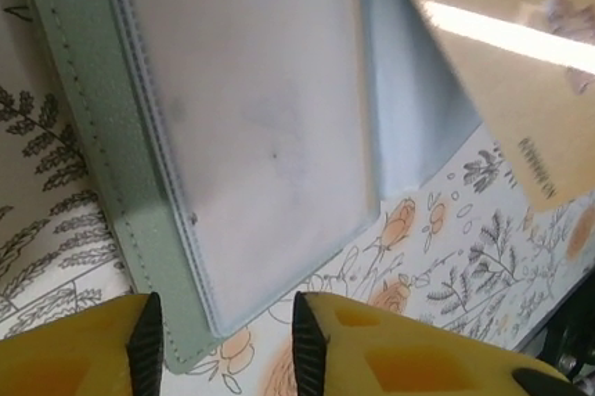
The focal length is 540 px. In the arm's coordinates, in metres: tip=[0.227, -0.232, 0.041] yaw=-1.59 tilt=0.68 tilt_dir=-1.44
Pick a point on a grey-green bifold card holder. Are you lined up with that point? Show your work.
Grey-green bifold card holder: pixel (260, 89)
Spot straight below the gripper: (149, 251)
Error right in the picture ≈ 0.026 m
Error up in the picture ≈ 0.031 m
Picture right, in the arm's axes = (cos(yaw), sin(yaw)) = (cos(-1.59), sin(-1.59)) = (-0.019, -1.000)
Picture up, in the arm's axes = (-sin(yaw), cos(yaw)) = (1.000, -0.019)
Move = error right × picture right + error up × picture up = 0.026 × (-0.019, -1.000) + 0.031 × (1.000, -0.019) = (0.031, -0.027) m
New position = tip + move = (0.227, -0.232) + (0.031, -0.027) = (0.258, -0.259) m
Length of the move = √(0.031² + (-0.027)²) = 0.041 m
Lined up (within 0.02 m)? 0.041 ≥ 0.02, so no
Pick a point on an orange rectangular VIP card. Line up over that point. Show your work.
Orange rectangular VIP card: pixel (540, 13)
Spot straight below the gripper: (149, 251)
Error right in the picture ≈ 0.080 m
Error up in the picture ≈ 0.045 m
Picture right, in the arm's axes = (cos(yaw), sin(yaw)) = (cos(-1.59), sin(-1.59)) = (-0.019, -1.000)
Picture up, in the arm's axes = (-sin(yaw), cos(yaw)) = (1.000, -0.019)
Move = error right × picture right + error up × picture up = 0.080 × (-0.019, -1.000) + 0.045 × (1.000, -0.019) = (0.043, -0.081) m
New position = tip + move = (0.227, -0.232) + (0.043, -0.081) = (0.270, -0.313) m
Length of the move = √(0.043² + (-0.081)²) = 0.092 m
Lined up before the move (within 0.02 m)? 0.092 ≥ 0.02, so no
